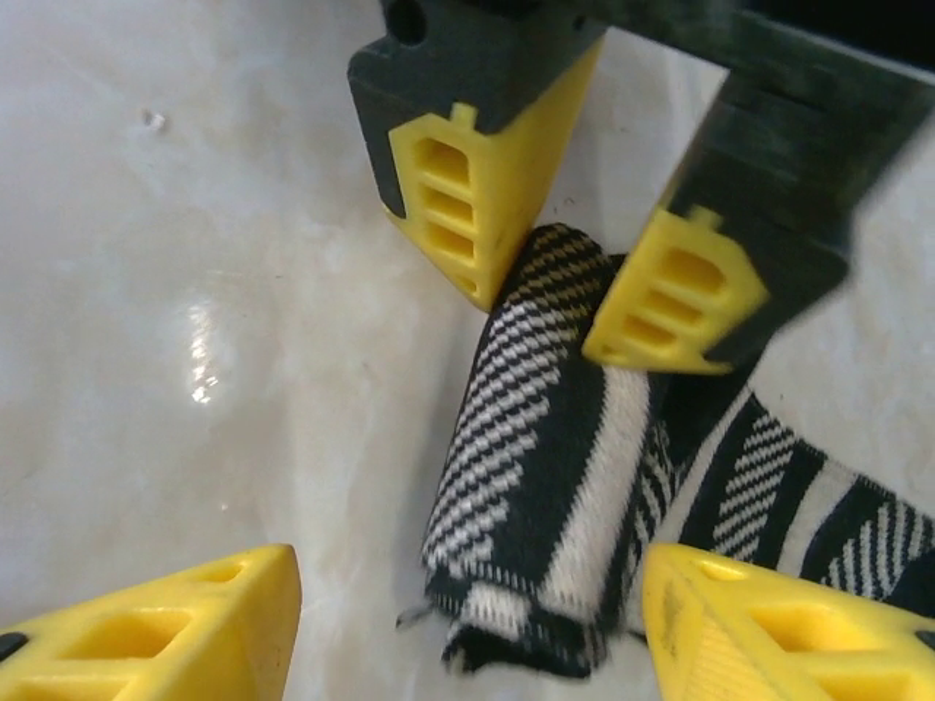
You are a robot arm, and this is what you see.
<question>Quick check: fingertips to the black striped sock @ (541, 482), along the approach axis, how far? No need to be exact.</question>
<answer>0.02 meters along the approach axis.</answer>
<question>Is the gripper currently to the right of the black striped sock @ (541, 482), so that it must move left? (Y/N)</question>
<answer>N.</answer>
